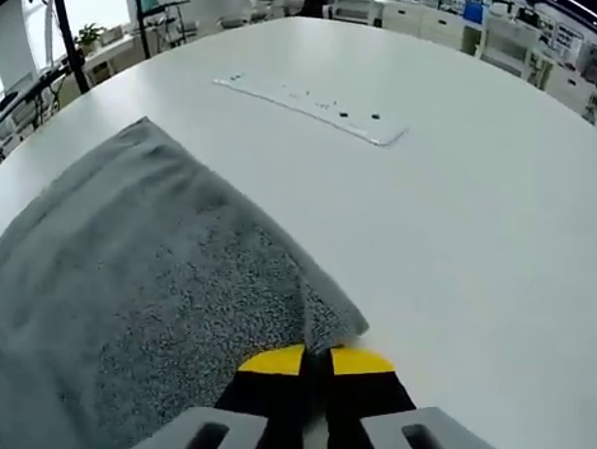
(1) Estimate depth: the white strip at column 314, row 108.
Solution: 283 millimeters.
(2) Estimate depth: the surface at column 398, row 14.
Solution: 1912 millimeters.
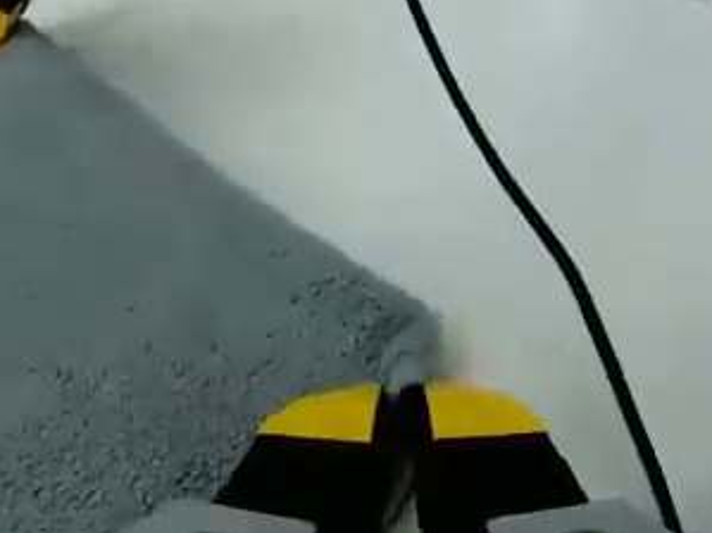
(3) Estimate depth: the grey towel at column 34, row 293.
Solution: 139 millimeters.
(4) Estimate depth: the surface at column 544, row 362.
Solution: 144 millimeters.
